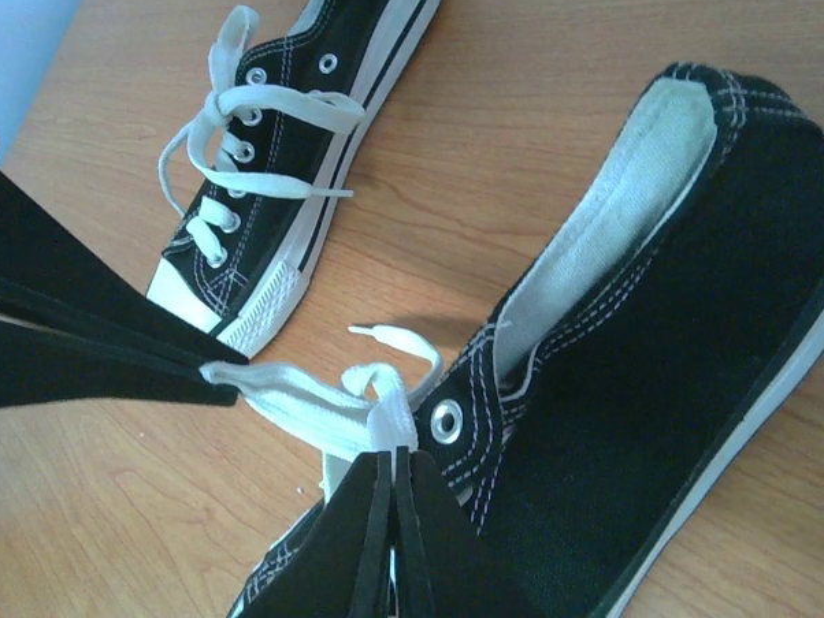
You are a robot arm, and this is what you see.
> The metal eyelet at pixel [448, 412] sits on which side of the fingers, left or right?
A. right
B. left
A.
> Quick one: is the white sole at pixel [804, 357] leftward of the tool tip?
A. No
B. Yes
A.
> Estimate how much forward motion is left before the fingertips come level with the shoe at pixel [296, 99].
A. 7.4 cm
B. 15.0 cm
B.
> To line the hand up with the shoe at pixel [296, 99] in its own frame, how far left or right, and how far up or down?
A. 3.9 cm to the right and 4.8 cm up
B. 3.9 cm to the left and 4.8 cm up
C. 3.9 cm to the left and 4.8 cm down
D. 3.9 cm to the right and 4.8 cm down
B.
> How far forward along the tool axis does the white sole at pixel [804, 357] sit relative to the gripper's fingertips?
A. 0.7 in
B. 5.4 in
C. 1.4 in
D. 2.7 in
C.
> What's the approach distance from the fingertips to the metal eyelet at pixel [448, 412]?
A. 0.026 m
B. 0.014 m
A.
